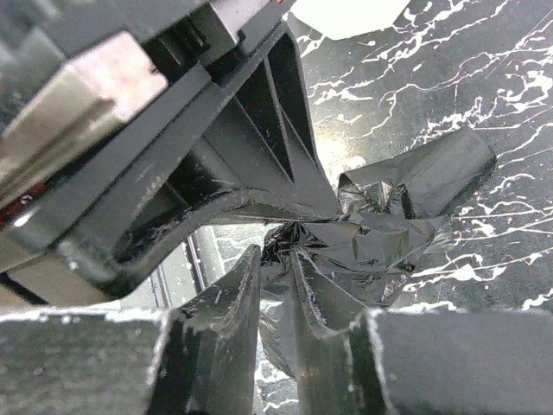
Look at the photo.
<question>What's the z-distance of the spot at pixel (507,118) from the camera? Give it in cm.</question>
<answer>33.4 cm</answer>
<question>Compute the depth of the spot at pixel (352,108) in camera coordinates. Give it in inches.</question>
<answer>15.1 in</answer>
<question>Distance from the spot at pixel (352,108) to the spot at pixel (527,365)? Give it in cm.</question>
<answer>38.1 cm</answer>
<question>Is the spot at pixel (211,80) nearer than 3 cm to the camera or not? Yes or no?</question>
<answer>no</answer>
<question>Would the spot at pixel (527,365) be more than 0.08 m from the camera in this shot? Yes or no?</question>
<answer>no</answer>
